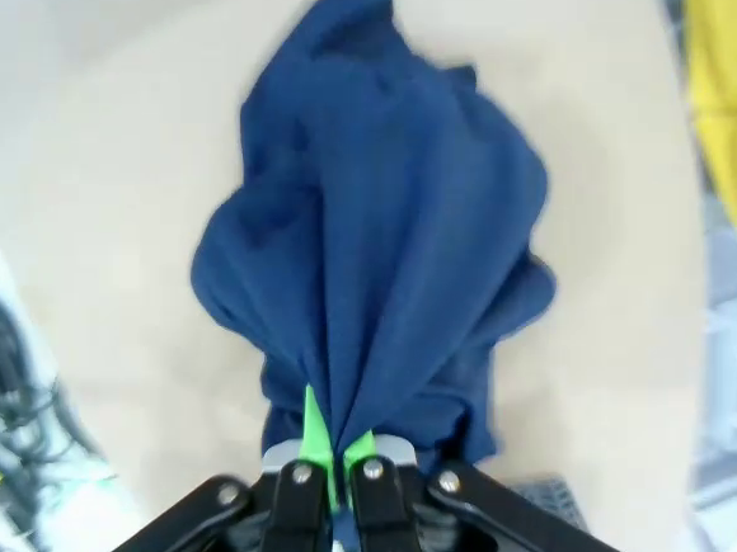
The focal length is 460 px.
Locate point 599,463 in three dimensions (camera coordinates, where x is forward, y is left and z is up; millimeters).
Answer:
(362, -212, -169)

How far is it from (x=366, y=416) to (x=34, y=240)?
389mm

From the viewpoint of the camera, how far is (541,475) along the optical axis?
370 millimetres

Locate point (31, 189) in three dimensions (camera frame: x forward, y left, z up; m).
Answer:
(0.332, 0.301, 0.081)

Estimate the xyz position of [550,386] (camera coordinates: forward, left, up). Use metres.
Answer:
(0.341, -0.145, -0.087)

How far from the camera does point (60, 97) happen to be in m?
0.304

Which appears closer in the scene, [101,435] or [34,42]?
[34,42]

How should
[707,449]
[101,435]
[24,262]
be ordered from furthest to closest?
[707,449] → [101,435] → [24,262]

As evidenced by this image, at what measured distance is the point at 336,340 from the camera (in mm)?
123

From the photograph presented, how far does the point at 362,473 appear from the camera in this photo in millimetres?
99

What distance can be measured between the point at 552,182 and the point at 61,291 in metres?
0.418

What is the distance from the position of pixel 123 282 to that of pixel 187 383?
104 millimetres

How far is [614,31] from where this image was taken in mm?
253

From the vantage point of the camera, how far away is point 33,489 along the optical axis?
0.627 metres

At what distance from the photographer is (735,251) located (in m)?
1.109

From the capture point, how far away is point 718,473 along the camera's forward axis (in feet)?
4.433

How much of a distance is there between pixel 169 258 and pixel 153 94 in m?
0.127

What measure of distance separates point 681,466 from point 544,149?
0.340 m

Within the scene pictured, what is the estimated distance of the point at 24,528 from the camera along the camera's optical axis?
0.600m

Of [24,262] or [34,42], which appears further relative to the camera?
[24,262]

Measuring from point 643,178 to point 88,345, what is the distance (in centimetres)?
48.5

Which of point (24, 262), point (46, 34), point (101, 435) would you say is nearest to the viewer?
point (46, 34)

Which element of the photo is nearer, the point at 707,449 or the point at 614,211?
the point at 614,211
